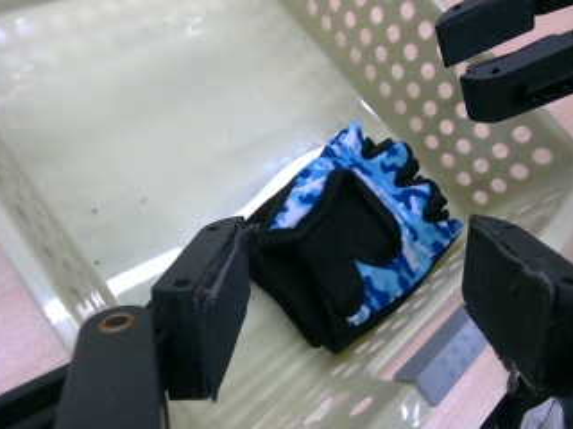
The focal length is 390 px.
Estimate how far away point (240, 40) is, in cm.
25.4
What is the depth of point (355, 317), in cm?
17.7
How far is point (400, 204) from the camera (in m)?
0.218
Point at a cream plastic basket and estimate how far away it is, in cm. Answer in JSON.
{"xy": [136, 106], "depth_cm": 21.2}
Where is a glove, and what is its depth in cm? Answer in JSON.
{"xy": [357, 233], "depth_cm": 18.8}
